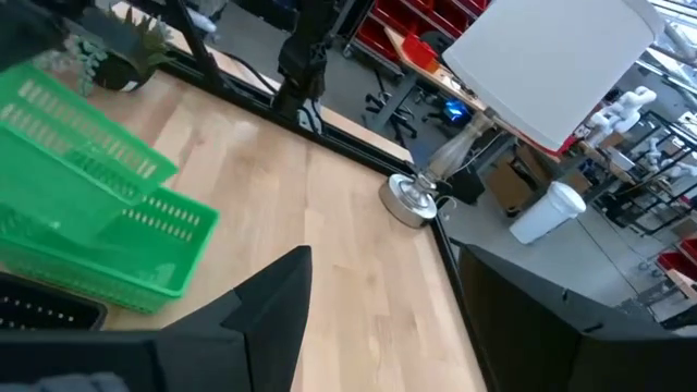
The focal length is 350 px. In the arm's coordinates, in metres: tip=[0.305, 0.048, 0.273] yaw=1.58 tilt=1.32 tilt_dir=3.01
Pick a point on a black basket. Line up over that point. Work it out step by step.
Black basket: pixel (37, 306)
Going straight down, the gripper lands: below the image
Gap right in the image ≈ -0.140 m
Gap up in the image ≈ 0.074 m
Image right, in the arm's axes = (cos(yaw), sin(yaw)) = (cos(1.58), sin(1.58)) = (-0.009, 1.000)
Image up, in the arm's axes = (-sin(yaw), cos(yaw)) = (-1.000, -0.009)
Move = gap right · image right + gap up · image up = -0.140 · (-0.009, 1.000) + 0.074 · (-1.000, -0.009) = (-0.073, -0.141) m
Target = tip + move = (0.305, 0.048) + (-0.073, -0.141) = (0.232, -0.093) m
Distance to move = √((-0.073)² + (-0.141)²) = 0.159 m
Already lined up (within 0.02 m)? 0.159 ≥ 0.02, so no
